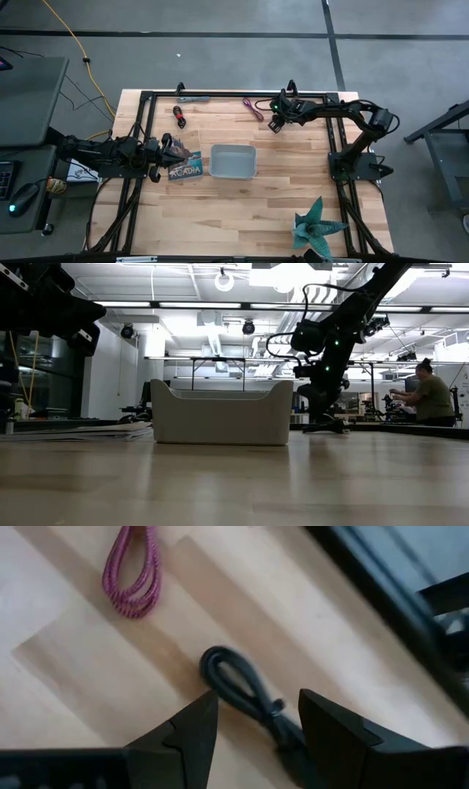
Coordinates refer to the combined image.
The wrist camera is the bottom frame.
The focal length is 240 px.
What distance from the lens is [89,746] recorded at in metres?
0.118

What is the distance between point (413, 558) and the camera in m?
0.190

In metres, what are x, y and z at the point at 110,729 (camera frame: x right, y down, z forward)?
(-0.066, 0.036, 0.121)

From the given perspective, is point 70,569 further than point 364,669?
No

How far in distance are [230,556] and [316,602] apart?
0.214 feet

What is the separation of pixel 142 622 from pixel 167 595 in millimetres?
21

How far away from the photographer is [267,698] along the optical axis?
0.449 feet

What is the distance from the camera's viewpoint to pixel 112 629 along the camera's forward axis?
0.416ft

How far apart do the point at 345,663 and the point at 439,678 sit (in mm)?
84

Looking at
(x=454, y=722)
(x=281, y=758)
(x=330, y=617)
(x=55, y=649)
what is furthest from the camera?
(x=454, y=722)

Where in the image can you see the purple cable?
(132, 573)

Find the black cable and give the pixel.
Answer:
[242, 690]

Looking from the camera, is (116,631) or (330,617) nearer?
(116,631)

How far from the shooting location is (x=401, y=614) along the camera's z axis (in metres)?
0.170

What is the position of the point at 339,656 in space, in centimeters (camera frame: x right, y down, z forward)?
(6.8, -0.1, 16.4)

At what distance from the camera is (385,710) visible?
169 mm

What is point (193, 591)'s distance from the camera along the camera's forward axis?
0.462 ft

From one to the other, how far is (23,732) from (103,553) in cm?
9.8

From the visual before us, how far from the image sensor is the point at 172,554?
14.0 cm
